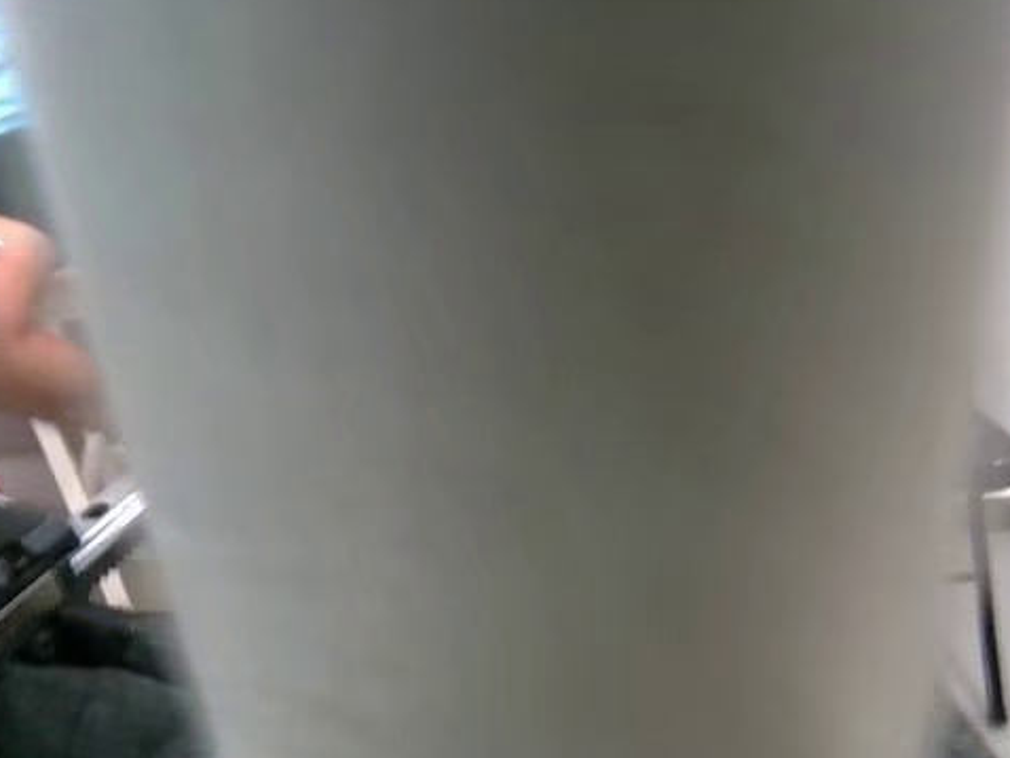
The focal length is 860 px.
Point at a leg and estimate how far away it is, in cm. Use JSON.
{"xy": [525, 478], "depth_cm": 5.1}
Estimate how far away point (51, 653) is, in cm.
16.0
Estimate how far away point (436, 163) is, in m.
0.04
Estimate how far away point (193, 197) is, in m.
0.05
